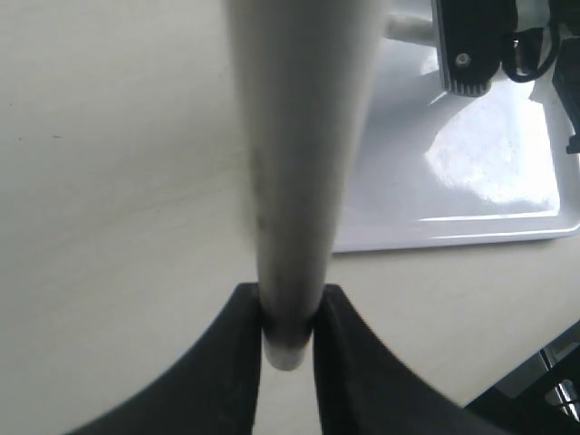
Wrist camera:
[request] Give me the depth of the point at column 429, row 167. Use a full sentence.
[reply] Judging by eye, the point at column 429, row 167 is 31.7 cm from the camera.
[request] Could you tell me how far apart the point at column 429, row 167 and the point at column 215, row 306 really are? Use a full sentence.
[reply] The Euclidean distance from the point at column 429, row 167 to the point at column 215, row 306 measures 17.6 cm.
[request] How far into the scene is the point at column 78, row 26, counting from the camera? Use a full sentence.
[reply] The scene depth at the point at column 78, row 26 is 26.3 cm.
